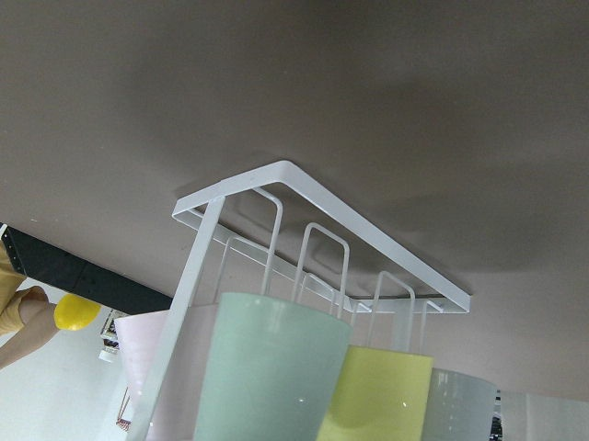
How far is the spot at pixel (288,367) from me, looking through this camera? -> Depth: 0.200 m.
Taking 0.3 m as the threshold, is the spot at pixel (124,105) beyond it from the camera? -> No
Checking: how far is the spot at pixel (8,64) from my camera right now? -> Looks like 0.223 m.
As seen in the photo, which lies farther from the camera: the spot at pixel (442,384) or the spot at pixel (537,229)? -> The spot at pixel (442,384), it's more distant.
Say how far the spot at pixel (442,384) is from the spot at pixel (537,229). -> They're about 0.118 m apart.
